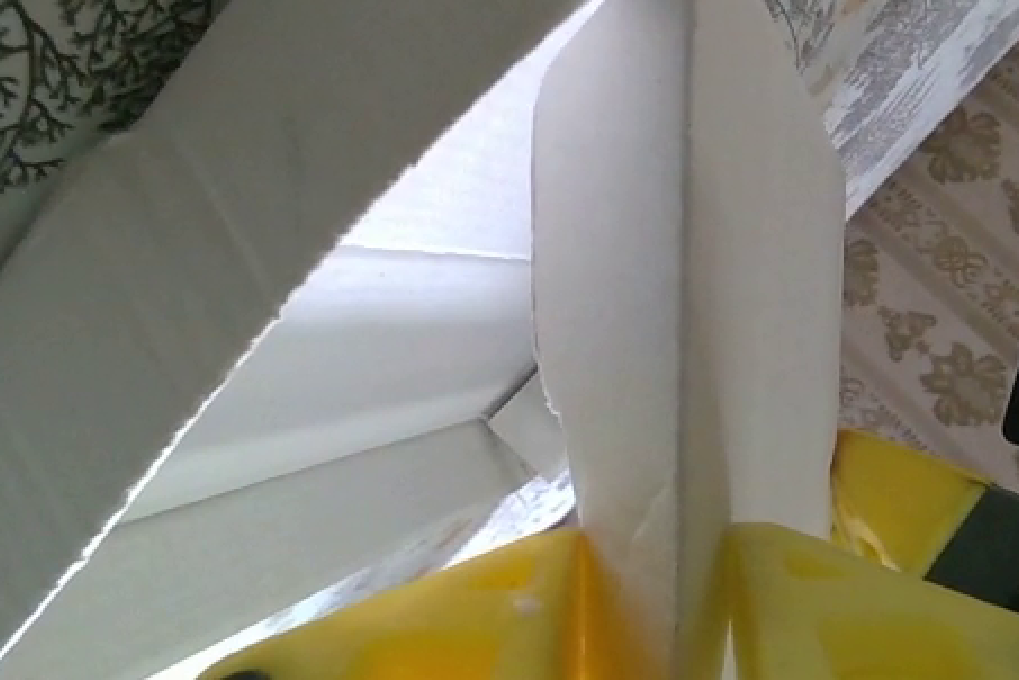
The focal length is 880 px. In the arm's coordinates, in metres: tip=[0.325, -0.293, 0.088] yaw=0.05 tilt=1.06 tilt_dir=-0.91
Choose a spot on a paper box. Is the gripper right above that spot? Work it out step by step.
Paper box: at (331, 235)
Where the gripper would land: (250, 158)
Gap right in the image: about 0.001 m
Gap up in the image: about 0.026 m (as if seen from straight overhead; perspective puts the point's pixel below the landing spot)
Image right, in the arm's axes = (cos(yaw), sin(yaw)) = (cos(0.05), sin(0.05)) = (0.999, 0.050)
Image up, in the arm's axes = (-sin(yaw), cos(yaw)) = (-0.050, 0.999)
Move = gap right * image right + gap up * image up = 0.001 * (0.999, 0.050) + 0.026 * (-0.050, 0.999) = (0.000, 0.026) m
Target = tip + move = (0.325, -0.293) + (0.000, 0.026) = (0.325, -0.267) m
Length of the move = sqrt(0.000^2 + 0.026^2) = 0.026 m
Lined up (within 0.02 m)? 0.026 >= 0.02, so no
